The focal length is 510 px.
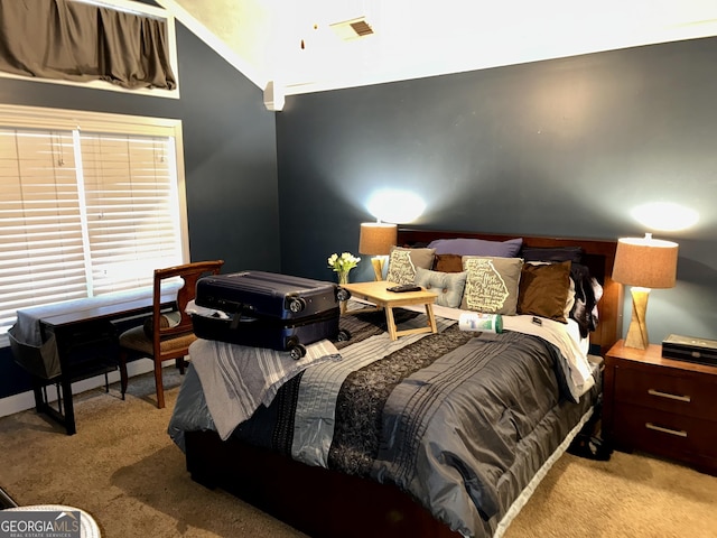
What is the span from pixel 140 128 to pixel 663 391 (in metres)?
3.86

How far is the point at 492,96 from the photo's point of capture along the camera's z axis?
357 cm

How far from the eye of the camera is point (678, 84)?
2889 mm

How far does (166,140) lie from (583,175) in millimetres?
3131

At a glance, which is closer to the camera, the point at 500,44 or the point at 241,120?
the point at 500,44

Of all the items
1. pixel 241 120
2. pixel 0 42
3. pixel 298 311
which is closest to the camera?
pixel 298 311

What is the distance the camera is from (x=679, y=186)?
9.64ft

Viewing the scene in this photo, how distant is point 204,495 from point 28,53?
2886 millimetres

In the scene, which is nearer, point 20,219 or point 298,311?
point 298,311

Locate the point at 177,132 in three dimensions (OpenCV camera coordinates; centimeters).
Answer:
(-146, -110, 414)

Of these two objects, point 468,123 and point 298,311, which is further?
point 468,123

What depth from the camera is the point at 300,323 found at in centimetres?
228

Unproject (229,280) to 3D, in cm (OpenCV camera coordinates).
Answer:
(-63, 6, 251)

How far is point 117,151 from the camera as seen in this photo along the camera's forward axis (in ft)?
12.6

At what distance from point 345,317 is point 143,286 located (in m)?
2.00

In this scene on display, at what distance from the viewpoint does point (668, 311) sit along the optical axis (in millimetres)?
3049

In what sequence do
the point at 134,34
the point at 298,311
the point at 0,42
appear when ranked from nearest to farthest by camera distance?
the point at 298,311 < the point at 0,42 < the point at 134,34

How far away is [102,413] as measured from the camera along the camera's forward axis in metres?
3.38

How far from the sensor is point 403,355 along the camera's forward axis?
237 centimetres

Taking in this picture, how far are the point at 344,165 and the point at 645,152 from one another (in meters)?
2.35

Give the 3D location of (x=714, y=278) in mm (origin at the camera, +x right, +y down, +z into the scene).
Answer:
(1998, 54, 2883)

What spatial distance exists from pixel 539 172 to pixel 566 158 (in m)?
0.19

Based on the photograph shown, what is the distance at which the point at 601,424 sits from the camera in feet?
9.67
